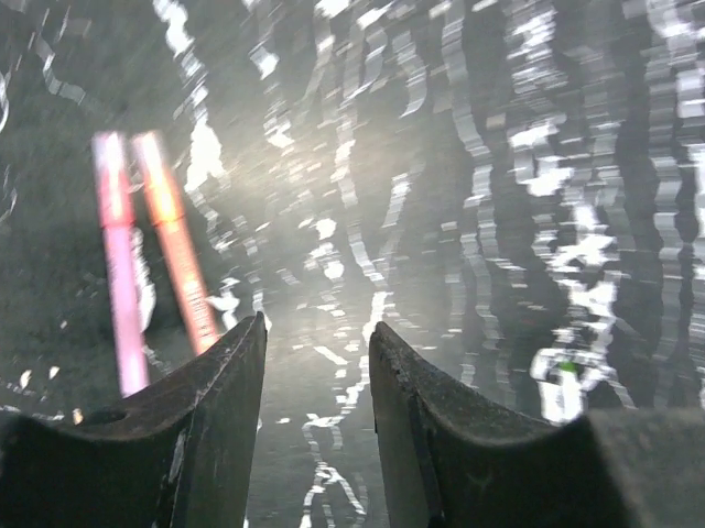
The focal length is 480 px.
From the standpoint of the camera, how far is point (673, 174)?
0.31 metres

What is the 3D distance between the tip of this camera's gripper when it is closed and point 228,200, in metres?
0.10

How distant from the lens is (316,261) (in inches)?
9.39

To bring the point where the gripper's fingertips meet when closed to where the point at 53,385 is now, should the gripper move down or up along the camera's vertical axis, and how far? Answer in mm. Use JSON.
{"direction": "down", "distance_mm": 35}

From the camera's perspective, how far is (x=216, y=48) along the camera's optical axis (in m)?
0.21

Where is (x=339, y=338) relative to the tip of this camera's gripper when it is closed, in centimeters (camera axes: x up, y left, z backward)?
(-1.8, -0.5, -9.9)

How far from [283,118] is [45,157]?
0.11 m

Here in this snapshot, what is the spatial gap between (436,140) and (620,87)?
0.409ft

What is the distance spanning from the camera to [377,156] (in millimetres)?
243

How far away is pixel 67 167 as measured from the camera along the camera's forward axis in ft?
0.65

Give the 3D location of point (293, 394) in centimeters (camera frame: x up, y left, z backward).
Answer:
(-6.7, 3.1, -24.3)

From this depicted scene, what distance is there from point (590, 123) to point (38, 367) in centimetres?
31.7

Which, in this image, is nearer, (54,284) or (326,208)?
(54,284)

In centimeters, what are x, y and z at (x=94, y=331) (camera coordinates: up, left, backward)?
(-3.1, 11.7, -20.7)

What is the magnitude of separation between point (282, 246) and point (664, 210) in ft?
0.80

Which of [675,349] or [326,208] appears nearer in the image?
[326,208]

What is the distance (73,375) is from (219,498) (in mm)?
163

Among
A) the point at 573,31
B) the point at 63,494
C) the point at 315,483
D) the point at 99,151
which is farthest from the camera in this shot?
the point at 573,31

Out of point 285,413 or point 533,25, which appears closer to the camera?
point 285,413

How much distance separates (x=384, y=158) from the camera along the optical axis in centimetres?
24.5

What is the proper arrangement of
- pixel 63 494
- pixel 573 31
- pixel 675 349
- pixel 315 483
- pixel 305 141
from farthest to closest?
pixel 675 349
pixel 573 31
pixel 315 483
pixel 305 141
pixel 63 494

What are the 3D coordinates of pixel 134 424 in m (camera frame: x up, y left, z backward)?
(-0.023, 0.031, -0.065)

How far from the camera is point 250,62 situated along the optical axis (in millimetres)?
218

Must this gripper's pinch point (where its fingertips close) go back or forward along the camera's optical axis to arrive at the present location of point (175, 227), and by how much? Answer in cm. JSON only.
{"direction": "forward", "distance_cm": 6.0}

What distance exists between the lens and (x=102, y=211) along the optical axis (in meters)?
0.20

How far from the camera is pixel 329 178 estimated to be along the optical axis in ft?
0.78

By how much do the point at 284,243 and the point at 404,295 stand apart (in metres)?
0.07
